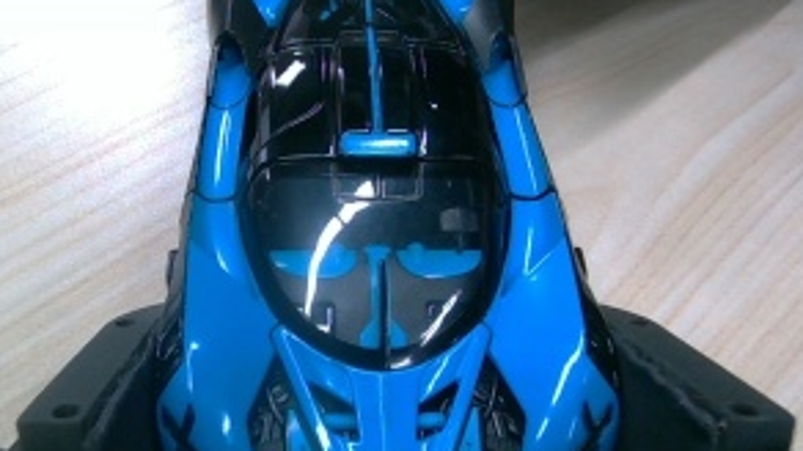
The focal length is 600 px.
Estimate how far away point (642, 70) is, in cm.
15.5
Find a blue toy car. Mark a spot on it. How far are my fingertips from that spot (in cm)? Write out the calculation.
Where the fingertips would meet: pixel (367, 345), depth ≈ 11.4 cm
Blue toy car: pixel (391, 402), depth ≈ 7.5 cm
Ahead = object depth − fingertip depth = 7.5 − 11.4 = -3.9 cm
Right of the fingertips ≈ 0.0 cm
Down from the fingertips ≈ 0.5 cm
Total distance = √(ahead² + right² + down²) = √((-3.9)² + 0.0² + 0.5²) = 3.9 cm
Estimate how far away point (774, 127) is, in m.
0.144
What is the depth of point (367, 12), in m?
0.096
